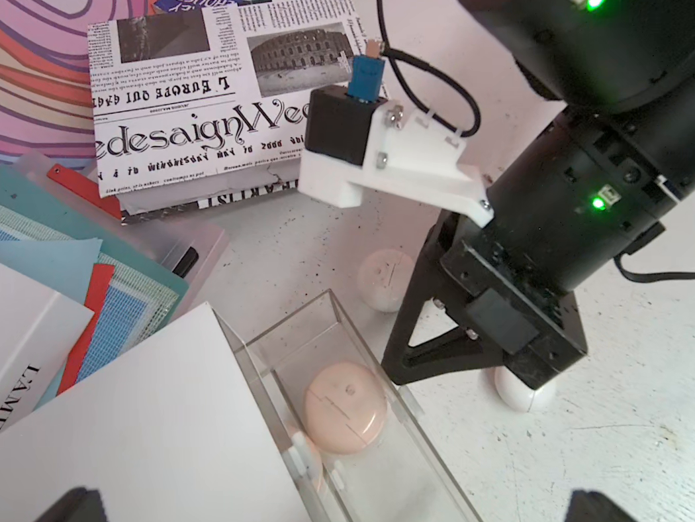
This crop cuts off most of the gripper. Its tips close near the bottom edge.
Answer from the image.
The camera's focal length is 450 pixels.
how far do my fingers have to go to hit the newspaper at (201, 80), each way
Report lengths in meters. Left by 0.137 m, up by 0.046 m, forward by 0.363 m
